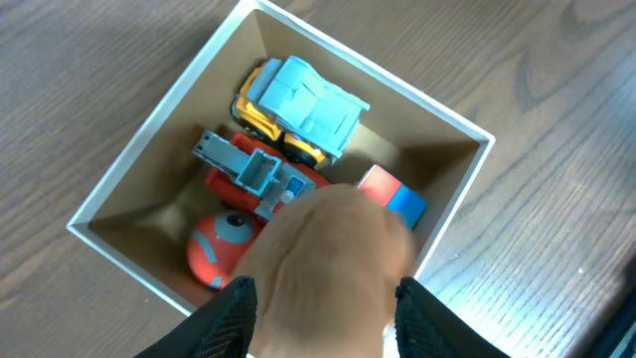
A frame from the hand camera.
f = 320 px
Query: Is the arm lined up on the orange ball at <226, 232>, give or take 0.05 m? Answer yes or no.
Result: no
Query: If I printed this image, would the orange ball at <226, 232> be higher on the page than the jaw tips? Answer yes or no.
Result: yes
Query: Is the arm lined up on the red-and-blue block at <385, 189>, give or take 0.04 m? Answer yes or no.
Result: no
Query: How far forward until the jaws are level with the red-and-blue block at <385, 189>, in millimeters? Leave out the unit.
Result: 139
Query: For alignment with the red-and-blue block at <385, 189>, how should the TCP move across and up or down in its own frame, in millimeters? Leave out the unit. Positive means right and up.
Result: 48, -38
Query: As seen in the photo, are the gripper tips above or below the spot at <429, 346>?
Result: above
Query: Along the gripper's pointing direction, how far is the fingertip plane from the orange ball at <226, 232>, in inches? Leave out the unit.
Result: 4.4
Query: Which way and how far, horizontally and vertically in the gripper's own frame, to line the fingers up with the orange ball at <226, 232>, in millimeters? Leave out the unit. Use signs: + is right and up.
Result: -64, -57
